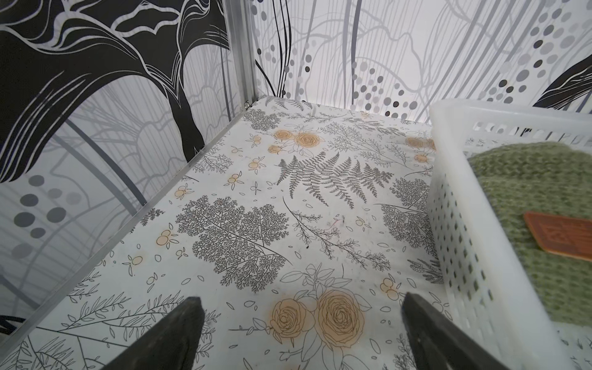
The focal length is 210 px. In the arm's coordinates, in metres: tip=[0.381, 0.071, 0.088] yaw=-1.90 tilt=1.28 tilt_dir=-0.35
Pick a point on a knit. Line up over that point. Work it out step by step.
Knit: at (537, 176)
Spot straight below the gripper: (294, 348)
Gap right in the picture ≈ 0.182 m
Gap up in the picture ≈ 0.085 m
Picture right, in the arm's axes = (cos(yaw), sin(yaw)) = (cos(-1.90), sin(-1.90)) = (-0.323, -0.946)
Picture up, in the arm's axes = (-sin(yaw), cos(yaw)) = (0.946, -0.323)
Move = gap right × picture right + gap up × picture up = 0.182 × (-0.323, -0.946) + 0.085 × (0.946, -0.323) = (0.022, -0.200) m
Goal = tip + move = (0.381, 0.071) + (0.022, -0.200) = (0.403, -0.129) m
Distance to move = √(0.022² + (-0.200)²) = 0.201 m
Lined up before the move (within 0.02 m)? 0.201 ≥ 0.02, so no
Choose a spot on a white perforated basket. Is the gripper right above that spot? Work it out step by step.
White perforated basket: at (498, 311)
Spot straight below the gripper: (294, 348)
Gap right in the picture ≈ 0.079 m
Gap up in the picture ≈ -0.007 m, after correcting for the viewing angle (in raw pixels, the point is above the landing spot)
Picture right, in the arm's axes = (cos(yaw), sin(yaw)) = (cos(-1.90), sin(-1.90)) = (-0.323, -0.946)
Picture up, in the arm's axes = (-sin(yaw), cos(yaw)) = (0.946, -0.323)
Move = gap right × picture right + gap up × picture up = 0.079 × (-0.323, -0.946) + (-0.007) × (0.946, -0.323) = (-0.032, -0.072) m
Goal = tip + move = (0.381, 0.071) + (-0.032, -0.072) = (0.349, -0.001) m
Distance to move = √((-0.032)² + (-0.072)²) = 0.079 m
Lined up (within 0.02 m)? 0.079 ≥ 0.02, so no
